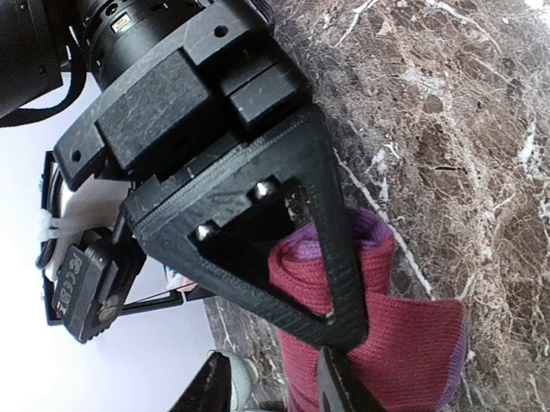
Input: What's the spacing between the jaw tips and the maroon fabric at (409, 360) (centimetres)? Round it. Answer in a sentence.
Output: The distance from the fingertips to the maroon fabric is 5 cm.
